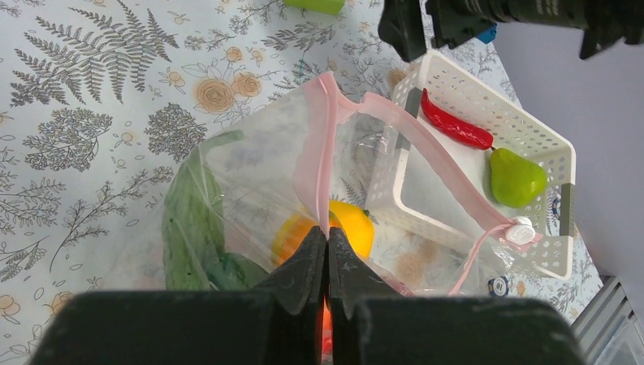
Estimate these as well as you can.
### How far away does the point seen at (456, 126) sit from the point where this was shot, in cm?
Approximately 49.8 cm

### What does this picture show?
It shows a robot gripper over a clear bag of colorful produce-like items, next to a white basket on a botanical-print tablecloth.

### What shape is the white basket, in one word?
Rectangular

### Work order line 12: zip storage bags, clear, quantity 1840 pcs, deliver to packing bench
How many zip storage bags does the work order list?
1840 pcs

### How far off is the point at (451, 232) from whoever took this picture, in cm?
Approximately 40.6 cm

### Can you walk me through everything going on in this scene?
A clear bag with a pink zip edge lies open on a cloth printed with ferns and flowers, with green and orange items inside it. Beside it is a white basket holding a red chili pepper and a green pear. Dark gripper parts reach in from the bottom and the top right.

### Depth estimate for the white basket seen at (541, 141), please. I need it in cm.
Approximately 51.9 cm

